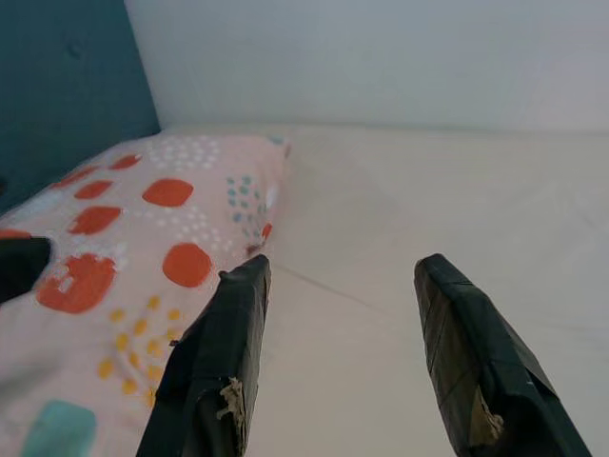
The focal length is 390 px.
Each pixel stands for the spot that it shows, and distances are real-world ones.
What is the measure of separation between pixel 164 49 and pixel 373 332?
0.792m

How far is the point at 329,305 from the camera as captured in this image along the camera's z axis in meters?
0.516

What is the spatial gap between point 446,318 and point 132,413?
1.100 feet

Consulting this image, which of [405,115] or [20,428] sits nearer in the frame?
[20,428]

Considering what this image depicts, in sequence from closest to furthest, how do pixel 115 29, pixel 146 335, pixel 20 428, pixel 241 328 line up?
pixel 241 328, pixel 20 428, pixel 146 335, pixel 115 29

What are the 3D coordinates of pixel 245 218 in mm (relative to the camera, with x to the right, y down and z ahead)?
(-80, -9, 543)

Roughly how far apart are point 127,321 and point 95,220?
0.147 meters

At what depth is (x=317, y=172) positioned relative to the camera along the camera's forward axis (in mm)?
773

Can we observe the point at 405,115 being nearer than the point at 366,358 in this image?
No

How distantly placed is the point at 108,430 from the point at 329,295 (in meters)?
0.297

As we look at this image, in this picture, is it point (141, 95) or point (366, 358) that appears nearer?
point (366, 358)

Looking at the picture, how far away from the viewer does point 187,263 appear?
436 mm

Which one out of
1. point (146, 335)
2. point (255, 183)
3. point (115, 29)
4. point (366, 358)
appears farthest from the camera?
point (115, 29)

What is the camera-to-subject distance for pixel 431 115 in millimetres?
895

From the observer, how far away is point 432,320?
0.088 metres

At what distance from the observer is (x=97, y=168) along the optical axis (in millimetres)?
561

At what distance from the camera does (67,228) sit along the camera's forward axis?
43.5 centimetres

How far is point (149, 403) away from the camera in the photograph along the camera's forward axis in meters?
0.342

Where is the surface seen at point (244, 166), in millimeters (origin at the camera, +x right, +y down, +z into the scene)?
(-89, -89, 585)

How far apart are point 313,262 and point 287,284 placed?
57 mm

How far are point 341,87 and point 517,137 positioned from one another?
40.8 centimetres

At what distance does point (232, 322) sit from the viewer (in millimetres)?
71

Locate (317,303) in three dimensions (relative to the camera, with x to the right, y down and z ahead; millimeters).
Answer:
(19, 104, 519)
